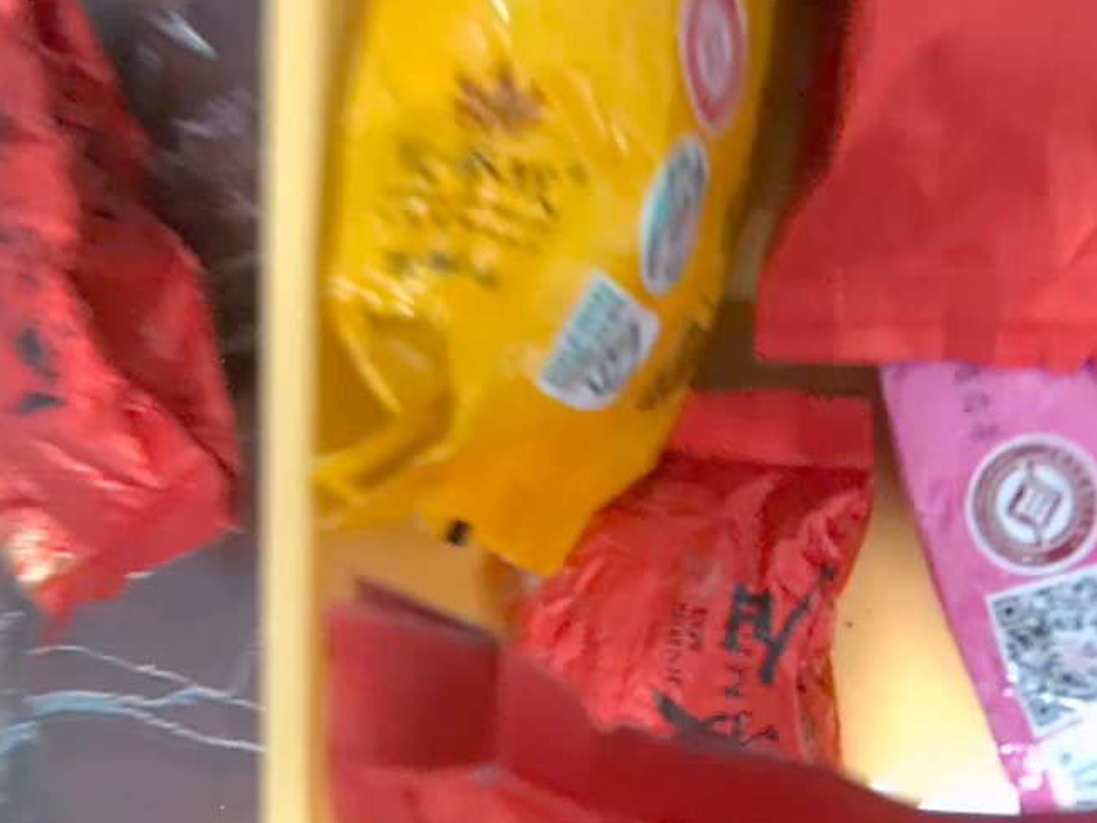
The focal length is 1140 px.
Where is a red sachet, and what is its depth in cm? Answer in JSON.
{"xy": [46, 299], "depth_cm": 16.8}
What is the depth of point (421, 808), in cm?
6.9
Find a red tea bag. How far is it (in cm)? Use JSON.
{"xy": [688, 615], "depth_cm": 15.3}
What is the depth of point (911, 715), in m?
0.178
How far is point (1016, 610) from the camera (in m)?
0.134
